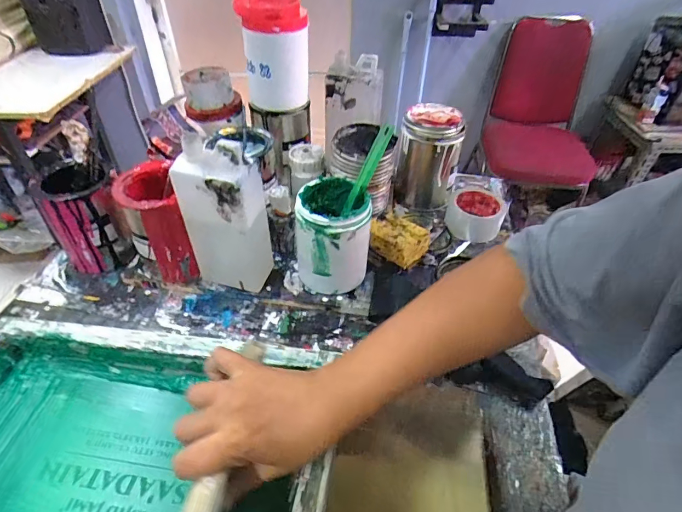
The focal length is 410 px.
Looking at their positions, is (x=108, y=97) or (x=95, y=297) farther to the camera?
(x=108, y=97)

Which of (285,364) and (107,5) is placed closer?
(285,364)

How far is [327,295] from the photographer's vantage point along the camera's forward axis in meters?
0.59

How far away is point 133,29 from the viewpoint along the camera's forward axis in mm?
1753

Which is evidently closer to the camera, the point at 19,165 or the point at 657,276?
the point at 657,276

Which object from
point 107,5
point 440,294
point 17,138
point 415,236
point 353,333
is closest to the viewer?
point 440,294

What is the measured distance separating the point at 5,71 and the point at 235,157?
169.5 cm

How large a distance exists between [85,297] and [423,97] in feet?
6.80

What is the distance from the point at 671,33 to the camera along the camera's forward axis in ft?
5.21

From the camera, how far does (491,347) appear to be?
1.215 feet

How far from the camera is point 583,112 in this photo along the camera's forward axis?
83.60 inches

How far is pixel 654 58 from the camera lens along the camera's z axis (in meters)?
1.63

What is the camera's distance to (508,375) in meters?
0.53

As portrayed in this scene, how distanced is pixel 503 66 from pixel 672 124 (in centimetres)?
72.4

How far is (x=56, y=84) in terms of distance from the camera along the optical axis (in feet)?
5.40

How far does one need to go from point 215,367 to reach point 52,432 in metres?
0.23

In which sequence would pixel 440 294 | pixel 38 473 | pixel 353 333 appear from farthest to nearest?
pixel 353 333
pixel 38 473
pixel 440 294

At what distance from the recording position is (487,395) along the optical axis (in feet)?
1.68

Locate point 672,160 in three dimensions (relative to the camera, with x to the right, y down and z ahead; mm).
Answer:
(1404, -403, 1783)

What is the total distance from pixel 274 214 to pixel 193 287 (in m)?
0.16

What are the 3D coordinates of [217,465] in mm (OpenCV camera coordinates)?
(-93, 158, 306)

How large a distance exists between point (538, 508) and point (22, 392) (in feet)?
1.92

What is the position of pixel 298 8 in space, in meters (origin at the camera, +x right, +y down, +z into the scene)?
(-0.066, -0.382, 0.634)
